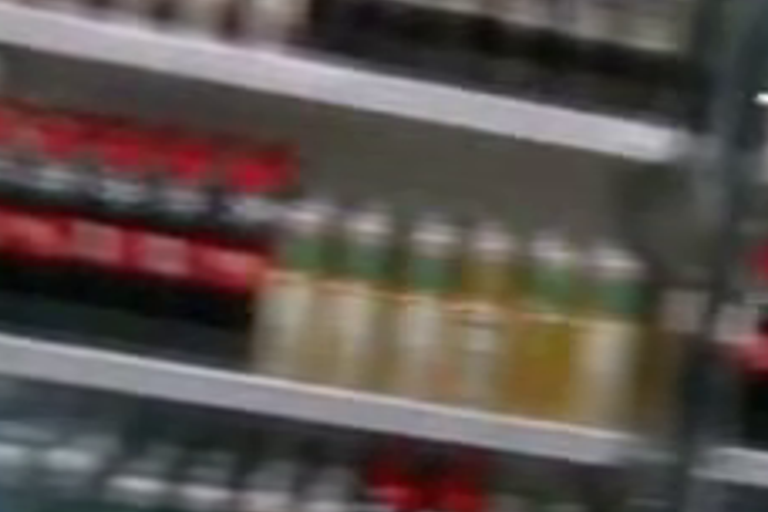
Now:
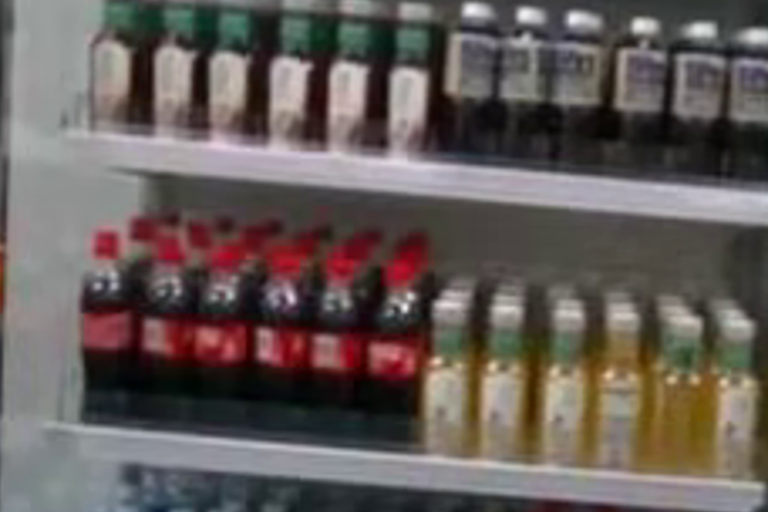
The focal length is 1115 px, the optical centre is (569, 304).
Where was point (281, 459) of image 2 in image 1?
[109, 371]
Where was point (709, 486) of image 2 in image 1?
[571, 433]
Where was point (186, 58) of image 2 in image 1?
out of view
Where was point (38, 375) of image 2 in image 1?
out of view
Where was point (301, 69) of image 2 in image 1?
out of view
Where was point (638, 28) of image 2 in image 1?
out of view
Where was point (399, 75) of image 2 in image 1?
out of view
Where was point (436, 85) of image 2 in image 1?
out of view
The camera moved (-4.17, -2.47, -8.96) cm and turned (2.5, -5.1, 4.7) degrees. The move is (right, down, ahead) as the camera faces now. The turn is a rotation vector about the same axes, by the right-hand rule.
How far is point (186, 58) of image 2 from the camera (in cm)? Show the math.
In image 1: out of view, so can't triangulate
Depth by eye: about 135.7 cm
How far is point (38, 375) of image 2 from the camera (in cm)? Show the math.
In image 1: out of view, so can't triangulate
Depth by eye: about 138.2 cm
